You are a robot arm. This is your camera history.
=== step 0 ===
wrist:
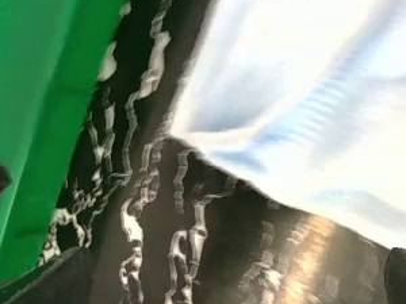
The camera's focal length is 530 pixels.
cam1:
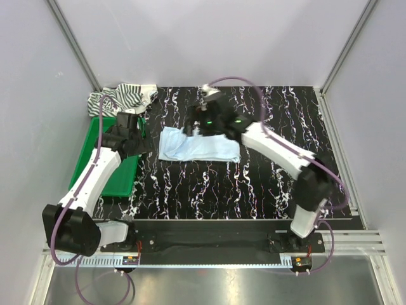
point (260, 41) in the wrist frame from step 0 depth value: 372 millimetres.
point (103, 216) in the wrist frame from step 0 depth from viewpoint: 443 millimetres.
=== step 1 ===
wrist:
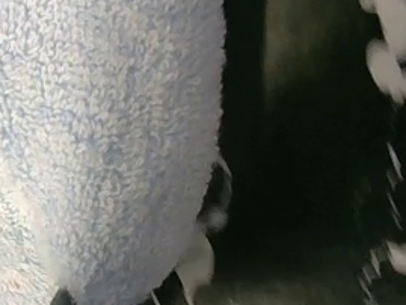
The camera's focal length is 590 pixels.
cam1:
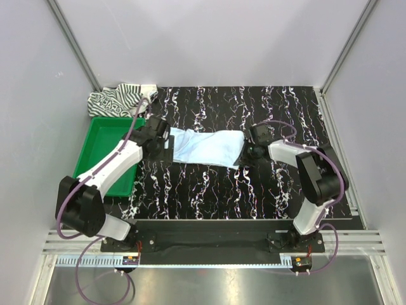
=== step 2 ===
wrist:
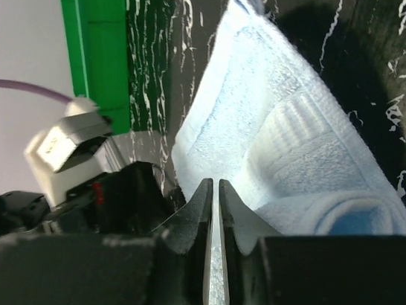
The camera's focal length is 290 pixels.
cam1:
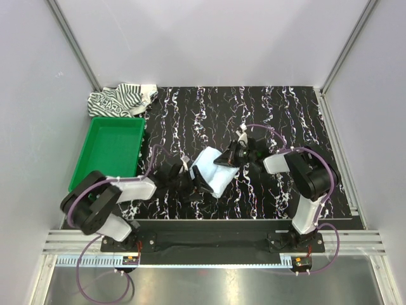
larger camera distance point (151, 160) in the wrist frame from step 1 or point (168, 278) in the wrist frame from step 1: Point (168, 278) in the wrist frame from step 1.
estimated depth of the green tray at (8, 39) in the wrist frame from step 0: 509 millimetres.
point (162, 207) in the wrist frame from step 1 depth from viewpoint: 125 millimetres.
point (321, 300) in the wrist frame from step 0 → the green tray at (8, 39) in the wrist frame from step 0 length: 366 millimetres.
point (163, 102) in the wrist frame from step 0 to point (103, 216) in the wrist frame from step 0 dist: 109 millimetres.
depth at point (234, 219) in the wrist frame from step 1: 128 millimetres.
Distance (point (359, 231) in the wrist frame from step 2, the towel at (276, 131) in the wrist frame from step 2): 58 millimetres.
